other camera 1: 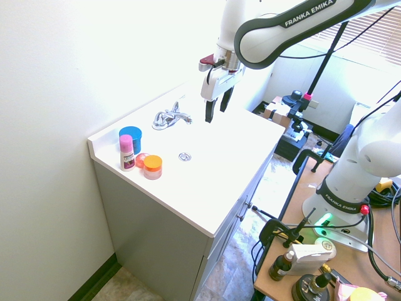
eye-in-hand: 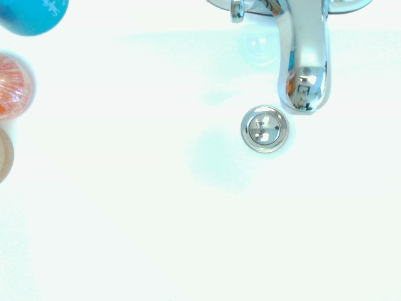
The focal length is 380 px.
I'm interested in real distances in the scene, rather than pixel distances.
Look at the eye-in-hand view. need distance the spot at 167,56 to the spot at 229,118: My estimate is 0.115m.
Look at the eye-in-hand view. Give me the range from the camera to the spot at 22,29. 0.499m.
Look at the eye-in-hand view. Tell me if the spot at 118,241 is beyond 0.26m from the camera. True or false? True.
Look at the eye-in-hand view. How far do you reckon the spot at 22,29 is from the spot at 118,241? The distance is about 0.301m.
